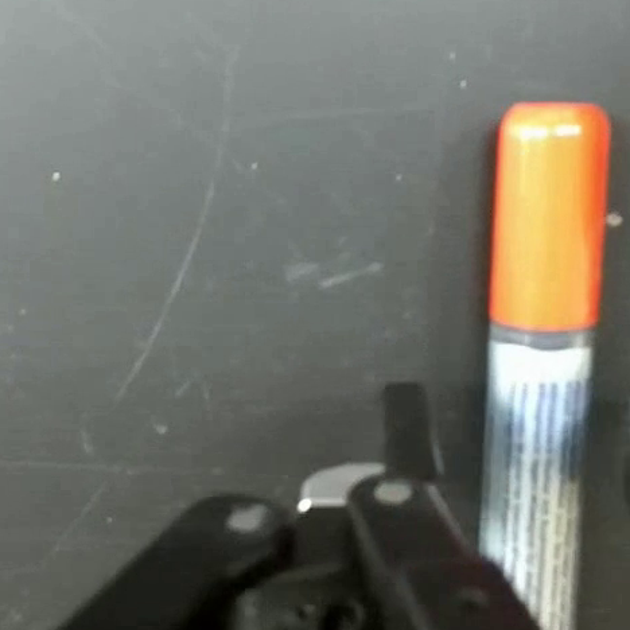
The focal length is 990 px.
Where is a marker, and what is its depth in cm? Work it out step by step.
Position in the image: (552, 137)
Edges: (489, 373), (588, 379)
Apparent size = √((588 - 489)² + (379 - 373)²) = 99 px
Physical size ≈ 1.7 cm
Distance = focal length × physical size / apparent size = 990 × 1.7 / 99 = 17.0 cm
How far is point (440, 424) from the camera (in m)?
0.186
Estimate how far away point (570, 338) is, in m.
0.170
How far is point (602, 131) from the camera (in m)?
0.164
